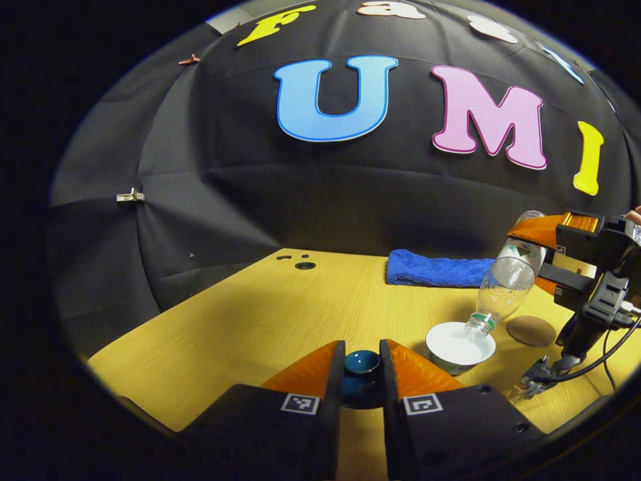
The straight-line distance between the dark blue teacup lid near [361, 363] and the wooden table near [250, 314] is 0.265m.
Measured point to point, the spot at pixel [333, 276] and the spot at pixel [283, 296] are 0.146m apart.
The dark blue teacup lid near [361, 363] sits 0.111m from the camera.
